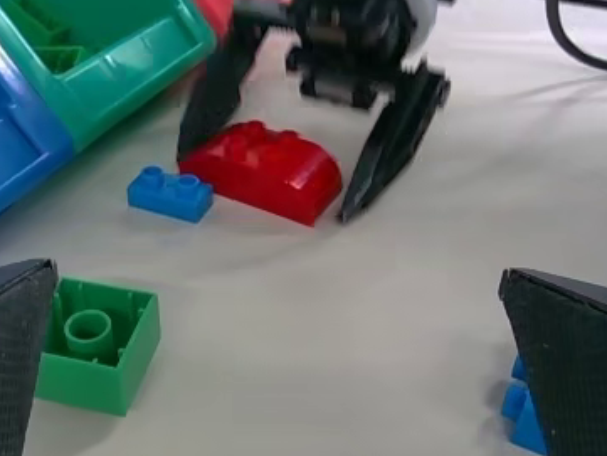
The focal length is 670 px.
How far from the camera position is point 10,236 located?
240mm

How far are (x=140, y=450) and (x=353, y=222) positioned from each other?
123 millimetres

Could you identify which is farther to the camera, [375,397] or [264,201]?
[264,201]

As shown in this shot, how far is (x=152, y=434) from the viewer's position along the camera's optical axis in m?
0.173

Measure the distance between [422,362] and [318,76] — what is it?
14.2cm

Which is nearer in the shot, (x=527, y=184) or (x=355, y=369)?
(x=355, y=369)

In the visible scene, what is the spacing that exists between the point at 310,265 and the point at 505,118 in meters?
0.149

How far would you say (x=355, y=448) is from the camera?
17.5 cm

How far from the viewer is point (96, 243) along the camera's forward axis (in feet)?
0.790

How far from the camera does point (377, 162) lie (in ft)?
0.860

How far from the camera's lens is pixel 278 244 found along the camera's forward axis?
245mm

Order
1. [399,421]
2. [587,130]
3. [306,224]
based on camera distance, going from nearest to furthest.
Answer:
1. [399,421]
2. [306,224]
3. [587,130]

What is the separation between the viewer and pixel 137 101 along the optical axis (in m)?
0.280

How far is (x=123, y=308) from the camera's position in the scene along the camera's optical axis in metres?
0.189

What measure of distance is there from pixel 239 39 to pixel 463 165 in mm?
112

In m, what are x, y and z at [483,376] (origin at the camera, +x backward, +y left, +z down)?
(-0.198, -0.052, 0.043)

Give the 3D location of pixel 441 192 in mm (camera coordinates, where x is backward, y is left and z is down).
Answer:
(-274, -55, -14)

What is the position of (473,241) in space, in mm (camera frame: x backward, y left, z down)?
(-250, -62, 5)

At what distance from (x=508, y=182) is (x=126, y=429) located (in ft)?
0.608

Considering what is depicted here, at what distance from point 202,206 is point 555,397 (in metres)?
0.183

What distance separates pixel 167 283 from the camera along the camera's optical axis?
0.224 metres

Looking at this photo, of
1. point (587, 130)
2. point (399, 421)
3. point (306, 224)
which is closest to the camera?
point (399, 421)

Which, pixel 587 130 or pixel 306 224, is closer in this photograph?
pixel 306 224
